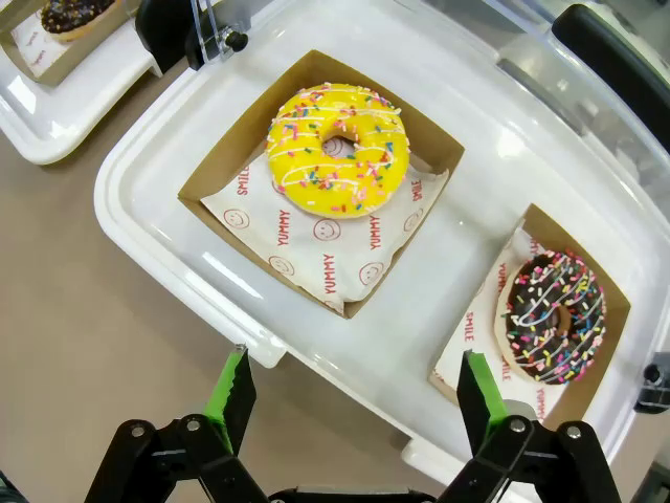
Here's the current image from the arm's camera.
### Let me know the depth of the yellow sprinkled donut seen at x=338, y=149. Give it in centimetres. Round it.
The yellow sprinkled donut seen at x=338, y=149 sits about 25 centimetres away.

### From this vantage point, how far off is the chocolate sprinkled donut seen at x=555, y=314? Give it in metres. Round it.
Approximately 0.23 metres.

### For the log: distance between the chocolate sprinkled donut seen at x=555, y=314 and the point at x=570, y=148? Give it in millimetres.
About 162 millimetres, straight-line.

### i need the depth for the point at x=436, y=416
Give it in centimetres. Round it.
It's about 24 centimetres away.

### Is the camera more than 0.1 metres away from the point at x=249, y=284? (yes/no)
Yes

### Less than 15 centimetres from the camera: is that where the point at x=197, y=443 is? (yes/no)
Yes

